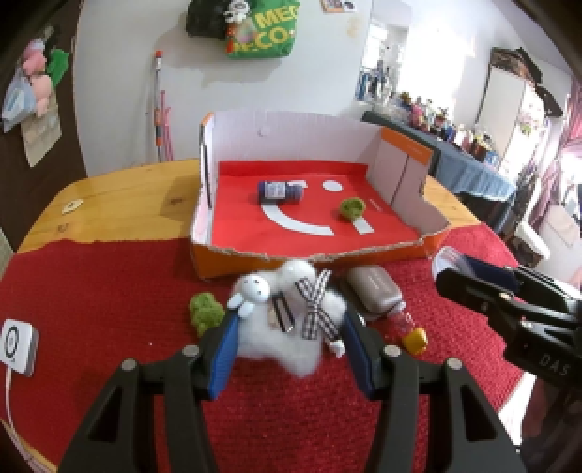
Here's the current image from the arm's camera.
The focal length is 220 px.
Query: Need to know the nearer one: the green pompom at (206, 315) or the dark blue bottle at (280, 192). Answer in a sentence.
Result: That's the green pompom.
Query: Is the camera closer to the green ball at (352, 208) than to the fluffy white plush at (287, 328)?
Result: no
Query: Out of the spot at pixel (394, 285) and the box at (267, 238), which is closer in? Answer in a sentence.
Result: The spot at pixel (394, 285) sits closer.
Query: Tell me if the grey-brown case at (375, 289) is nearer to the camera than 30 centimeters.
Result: yes
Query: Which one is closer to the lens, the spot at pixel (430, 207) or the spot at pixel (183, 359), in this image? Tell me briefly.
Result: The spot at pixel (183, 359), by the look of it.
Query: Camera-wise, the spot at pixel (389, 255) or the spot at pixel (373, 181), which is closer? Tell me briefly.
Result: Should be the spot at pixel (389, 255).
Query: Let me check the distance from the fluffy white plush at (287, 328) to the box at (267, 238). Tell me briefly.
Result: Best guess: 14.2 centimeters.
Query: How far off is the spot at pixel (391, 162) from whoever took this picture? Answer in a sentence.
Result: It's roughly 30.9 centimeters from the lens.
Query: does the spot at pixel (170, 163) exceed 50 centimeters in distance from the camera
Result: no
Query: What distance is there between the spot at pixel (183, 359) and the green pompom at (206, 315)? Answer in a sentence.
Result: It's about 7.3 centimeters.
